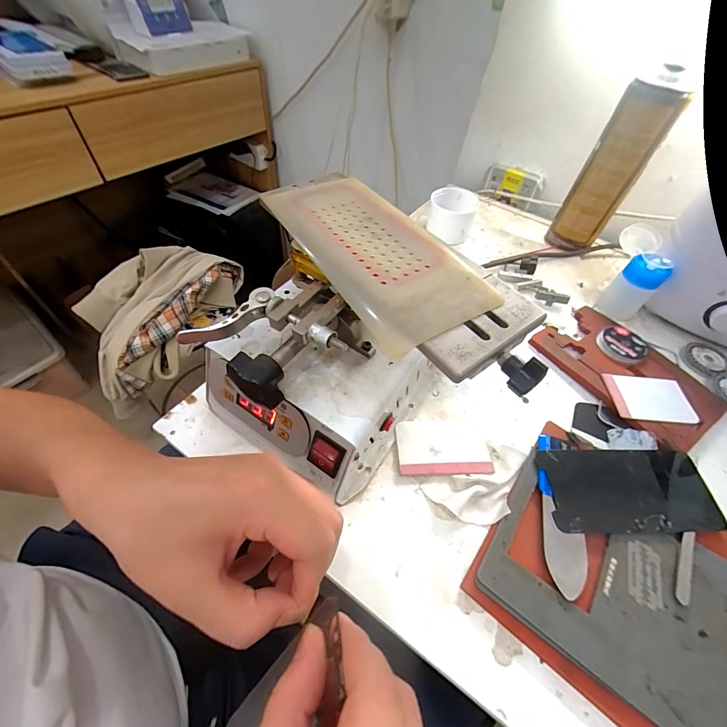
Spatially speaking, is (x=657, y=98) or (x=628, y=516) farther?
(x=657, y=98)

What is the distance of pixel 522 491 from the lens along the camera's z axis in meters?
0.27

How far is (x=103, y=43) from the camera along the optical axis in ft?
2.58

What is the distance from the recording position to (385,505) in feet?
0.89

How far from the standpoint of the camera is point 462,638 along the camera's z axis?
222mm

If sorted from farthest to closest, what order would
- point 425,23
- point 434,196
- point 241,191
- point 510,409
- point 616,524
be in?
point 241,191
point 425,23
point 434,196
point 510,409
point 616,524

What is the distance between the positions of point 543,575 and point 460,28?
0.88 metres

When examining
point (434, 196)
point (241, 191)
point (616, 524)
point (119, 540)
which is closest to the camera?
point (119, 540)

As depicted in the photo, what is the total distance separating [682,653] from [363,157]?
3.440 feet

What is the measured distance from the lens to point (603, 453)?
0.952ft

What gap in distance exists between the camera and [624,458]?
0.29m

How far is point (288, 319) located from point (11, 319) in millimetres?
1288

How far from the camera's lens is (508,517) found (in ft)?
0.84

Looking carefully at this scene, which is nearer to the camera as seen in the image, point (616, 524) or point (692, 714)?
point (692, 714)

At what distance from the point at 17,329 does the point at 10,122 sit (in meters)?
0.64

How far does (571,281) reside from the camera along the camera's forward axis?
0.46 metres

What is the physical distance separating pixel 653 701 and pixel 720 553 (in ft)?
0.40

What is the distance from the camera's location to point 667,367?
35.7 centimetres

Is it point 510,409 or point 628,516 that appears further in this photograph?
point 510,409

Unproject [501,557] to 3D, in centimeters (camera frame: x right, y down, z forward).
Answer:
(9.8, 13.8, 24.1)

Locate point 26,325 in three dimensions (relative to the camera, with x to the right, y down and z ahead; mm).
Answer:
(-1006, -113, 1010)

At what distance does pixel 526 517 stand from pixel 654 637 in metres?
0.10

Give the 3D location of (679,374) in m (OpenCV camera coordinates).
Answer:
(0.333, 0.011, 0.357)
